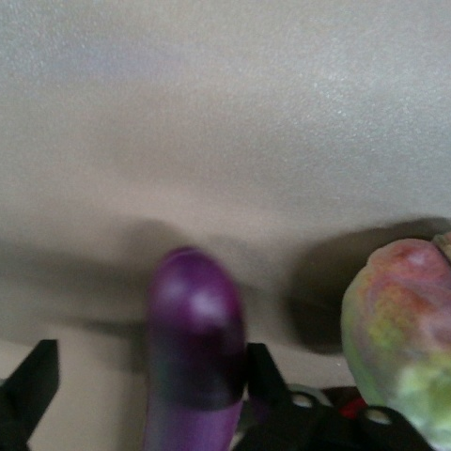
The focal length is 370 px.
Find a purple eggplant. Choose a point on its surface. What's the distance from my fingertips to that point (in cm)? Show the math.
Where the fingertips would meet: at (152, 367), depth ≈ 16.4 cm
Purple eggplant: at (196, 340), depth ≈ 12.2 cm
Forward = object depth − fingertip depth = 12.2 − 16.4 = -4.2 cm
Right of the fingertips ≈ 1.7 cm
Down from the fingertips ≈ -2.5 cm
Distance = √(forward² + right² + down²) = √((-4.2)² + 1.7² + (-2.5)²) = 5.2 cm
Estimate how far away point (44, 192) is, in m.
0.140
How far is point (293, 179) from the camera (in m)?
0.138
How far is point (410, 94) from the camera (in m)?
0.126
